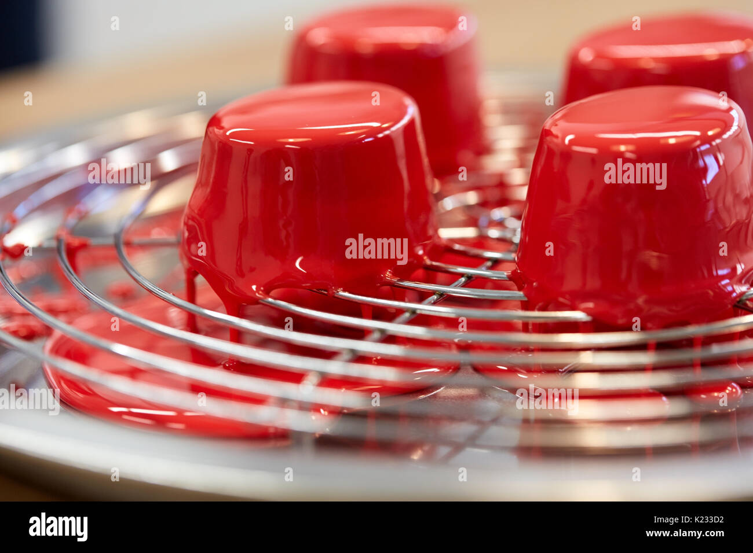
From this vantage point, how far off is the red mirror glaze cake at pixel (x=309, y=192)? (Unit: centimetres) 38.5
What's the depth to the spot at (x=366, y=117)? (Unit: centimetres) 39.7
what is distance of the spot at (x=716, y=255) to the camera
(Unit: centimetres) 36.6
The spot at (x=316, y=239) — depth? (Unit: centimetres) 38.7
